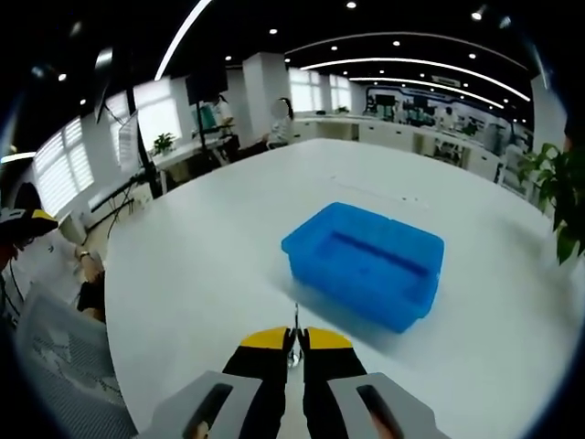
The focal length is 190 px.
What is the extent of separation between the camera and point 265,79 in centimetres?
293.9

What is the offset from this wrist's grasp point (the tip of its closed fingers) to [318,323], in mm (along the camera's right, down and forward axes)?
(20, 29, 59)

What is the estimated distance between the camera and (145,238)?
1.162ft

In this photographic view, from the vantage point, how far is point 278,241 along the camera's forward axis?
29.9 cm

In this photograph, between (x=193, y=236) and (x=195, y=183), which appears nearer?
(x=193, y=236)

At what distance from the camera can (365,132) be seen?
2.270m

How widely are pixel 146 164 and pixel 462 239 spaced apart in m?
1.055

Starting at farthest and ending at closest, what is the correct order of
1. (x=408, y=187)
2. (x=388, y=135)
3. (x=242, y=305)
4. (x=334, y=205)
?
(x=388, y=135) > (x=408, y=187) > (x=334, y=205) > (x=242, y=305)

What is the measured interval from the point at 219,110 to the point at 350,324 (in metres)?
2.606

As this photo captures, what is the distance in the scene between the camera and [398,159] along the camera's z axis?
0.636 meters

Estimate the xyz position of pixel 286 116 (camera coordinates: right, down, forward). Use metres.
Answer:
(-0.099, -1.361, 1.925)

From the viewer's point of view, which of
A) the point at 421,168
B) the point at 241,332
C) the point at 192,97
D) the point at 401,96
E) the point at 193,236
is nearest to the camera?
the point at 241,332

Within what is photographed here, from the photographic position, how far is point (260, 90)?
3.103 metres

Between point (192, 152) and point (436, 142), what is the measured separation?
177.81 inches

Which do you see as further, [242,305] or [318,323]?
[242,305]

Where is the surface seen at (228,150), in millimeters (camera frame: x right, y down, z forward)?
(-868, -1111, 2264)

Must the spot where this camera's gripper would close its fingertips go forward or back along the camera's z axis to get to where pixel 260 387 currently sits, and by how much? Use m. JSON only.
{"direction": "back", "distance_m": 0.075}

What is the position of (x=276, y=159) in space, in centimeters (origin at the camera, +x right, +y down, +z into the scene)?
(-7.3, -29.5, 71.4)

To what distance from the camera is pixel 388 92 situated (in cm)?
425.1

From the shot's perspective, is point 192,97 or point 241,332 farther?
point 192,97

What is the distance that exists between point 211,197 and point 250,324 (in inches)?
15.57

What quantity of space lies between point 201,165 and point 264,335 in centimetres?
248.9

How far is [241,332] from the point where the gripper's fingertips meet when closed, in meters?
0.092

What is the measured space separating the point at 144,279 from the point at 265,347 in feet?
0.977

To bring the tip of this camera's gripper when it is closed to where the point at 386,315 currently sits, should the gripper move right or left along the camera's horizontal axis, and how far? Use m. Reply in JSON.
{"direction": "right", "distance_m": 0.083}

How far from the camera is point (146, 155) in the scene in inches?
23.93

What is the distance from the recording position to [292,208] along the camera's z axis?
0.377 metres
